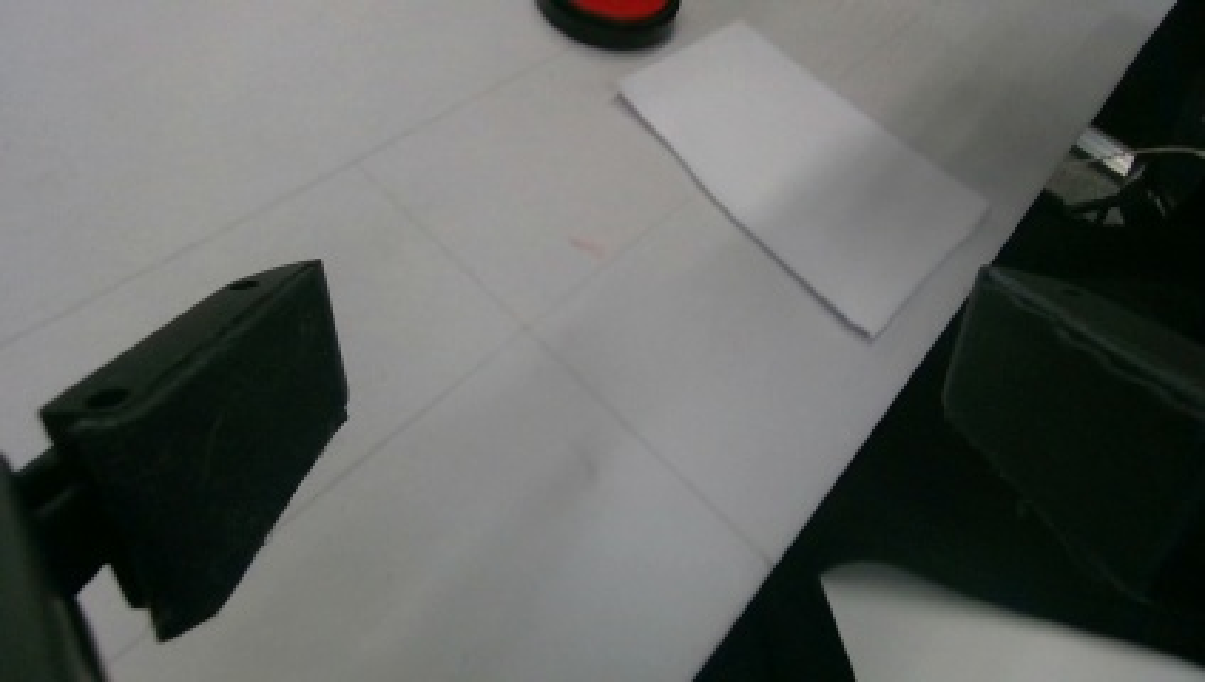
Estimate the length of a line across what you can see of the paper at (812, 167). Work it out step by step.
Actual size ≈ 15.0 cm
Edges: (682, 49), (928, 273)
Size in pixels = √((928 − 682)² + (273 − 49)²) = 333 px
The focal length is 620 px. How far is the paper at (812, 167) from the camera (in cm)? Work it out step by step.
Depth = focal length × actual size / size in pixels = 620 × 15.0 / 333 = 27.9 cm
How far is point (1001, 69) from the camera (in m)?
0.338
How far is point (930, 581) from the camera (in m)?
0.213
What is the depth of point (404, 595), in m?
0.162
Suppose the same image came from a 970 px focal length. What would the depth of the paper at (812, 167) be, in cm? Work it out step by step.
Depth = focal length × actual size / size in pixels = 970 × 15.0 / 333 = 43.7 cm
